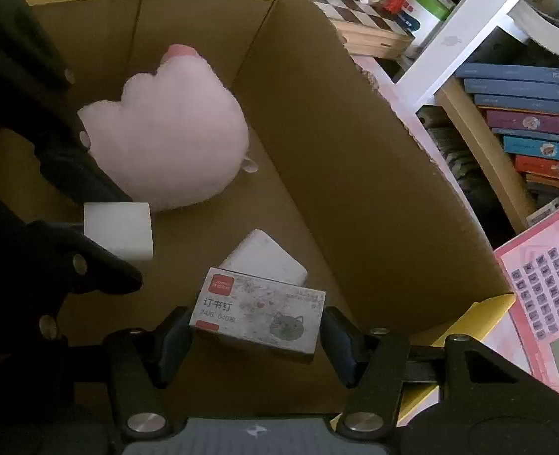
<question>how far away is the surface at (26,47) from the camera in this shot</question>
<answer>Maybe 9.2 cm.</answer>
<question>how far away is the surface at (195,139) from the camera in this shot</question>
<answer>Maybe 17.5 cm.</answer>
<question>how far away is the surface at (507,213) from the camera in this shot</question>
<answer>Maybe 36.7 cm.</answer>
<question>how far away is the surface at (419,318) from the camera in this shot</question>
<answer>Maybe 19.3 cm.</answer>
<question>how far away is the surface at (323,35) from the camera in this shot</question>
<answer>Maybe 19.7 cm.</answer>
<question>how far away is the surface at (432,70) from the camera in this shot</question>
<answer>Maybe 38.5 cm.</answer>
